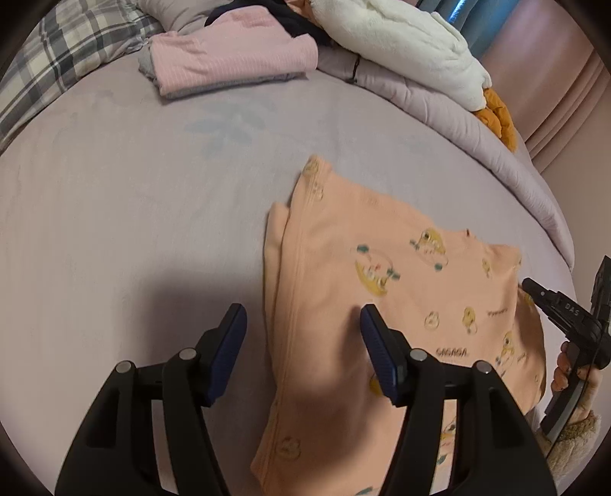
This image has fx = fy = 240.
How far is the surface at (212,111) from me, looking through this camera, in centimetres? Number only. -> 20.9
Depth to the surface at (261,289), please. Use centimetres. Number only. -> 13.9
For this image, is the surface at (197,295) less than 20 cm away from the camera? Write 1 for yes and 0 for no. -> 1
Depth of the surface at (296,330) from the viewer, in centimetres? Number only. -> 11.3
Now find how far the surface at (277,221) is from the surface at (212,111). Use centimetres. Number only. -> 16.7
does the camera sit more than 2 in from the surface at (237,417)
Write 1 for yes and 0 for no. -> 1
